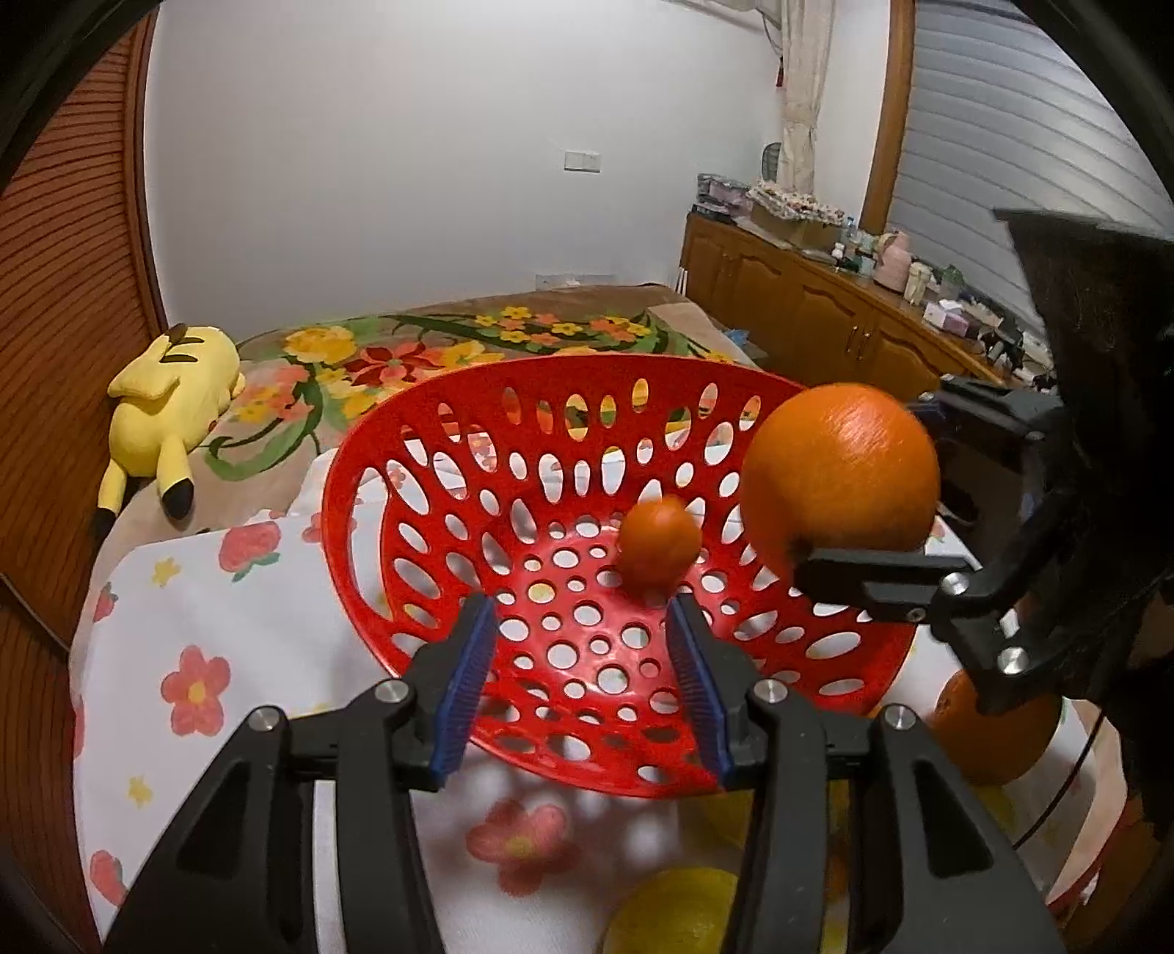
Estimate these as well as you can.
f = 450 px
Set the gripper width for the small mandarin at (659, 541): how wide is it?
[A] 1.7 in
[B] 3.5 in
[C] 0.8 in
[A] 1.7 in
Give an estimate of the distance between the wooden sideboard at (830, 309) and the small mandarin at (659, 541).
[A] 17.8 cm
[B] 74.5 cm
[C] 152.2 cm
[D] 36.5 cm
[C] 152.2 cm
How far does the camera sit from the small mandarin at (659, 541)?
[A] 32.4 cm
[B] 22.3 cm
[B] 22.3 cm
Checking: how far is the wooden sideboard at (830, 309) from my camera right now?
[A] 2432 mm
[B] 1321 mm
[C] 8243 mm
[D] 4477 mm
[B] 1321 mm
